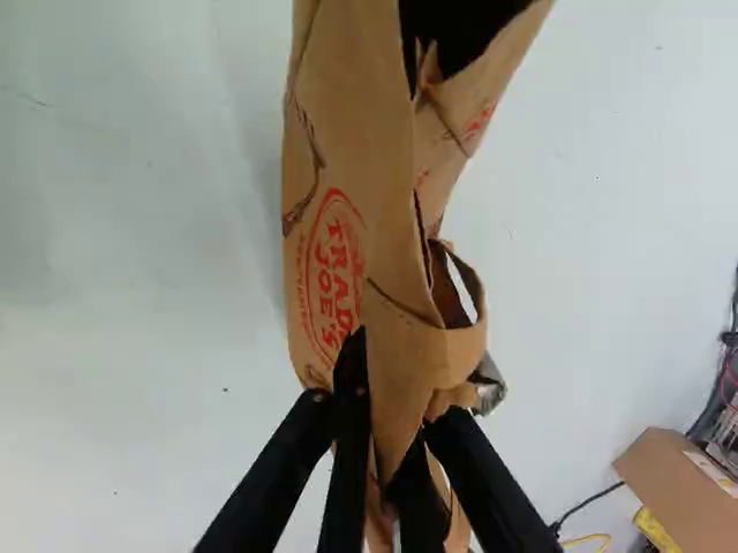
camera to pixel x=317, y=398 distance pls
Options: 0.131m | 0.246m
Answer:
0.131m
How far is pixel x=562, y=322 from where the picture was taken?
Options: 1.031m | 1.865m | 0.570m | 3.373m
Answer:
0.570m
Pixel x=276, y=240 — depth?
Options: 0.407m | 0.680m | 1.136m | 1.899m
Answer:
0.407m
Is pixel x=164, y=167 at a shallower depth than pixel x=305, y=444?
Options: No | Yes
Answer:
No
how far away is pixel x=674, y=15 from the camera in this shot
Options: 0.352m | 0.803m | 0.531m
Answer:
0.352m
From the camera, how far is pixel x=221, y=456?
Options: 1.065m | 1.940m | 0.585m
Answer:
0.585m
